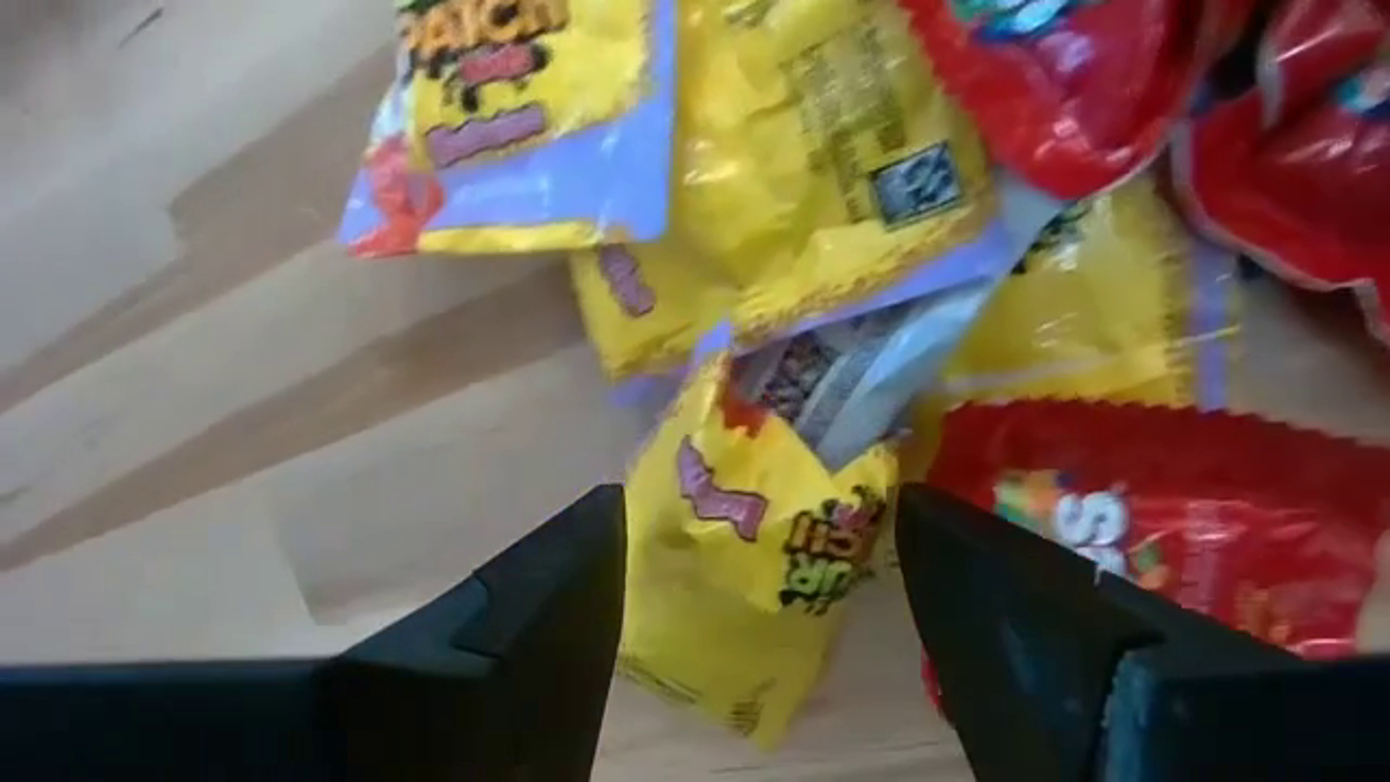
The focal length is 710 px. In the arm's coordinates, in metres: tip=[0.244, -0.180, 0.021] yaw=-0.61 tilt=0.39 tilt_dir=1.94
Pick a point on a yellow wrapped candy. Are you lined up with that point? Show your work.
Yellow wrapped candy: pixel (774, 541)
Spot straight below the gripper: (775, 512)
Offset right in the picture ≈ 0.000 m
Offset up in the picture ≈ -0.004 m
Picture right, in the arm's axes = (cos(yaw), sin(yaw)) = (cos(-0.61), sin(-0.61)) = (0.820, -0.573)
Picture up, in the arm's axes = (-sin(yaw), cos(yaw)) = (0.573, 0.820)
Move = offset right * picture right + offset up * picture up = 0.000 * (0.820, -0.573) + (-0.004) * (0.573, 0.820) = (-0.002, -0.003) m
Target = tip + move = (0.244, -0.180) + (-0.002, -0.003) = (0.242, -0.183) m
Length of the move = sqrt((-0.002)^2 + (-0.003)^2) = 0.004 m
Lined up (within 0.02 m)? 0.004 < 0.02, so yes
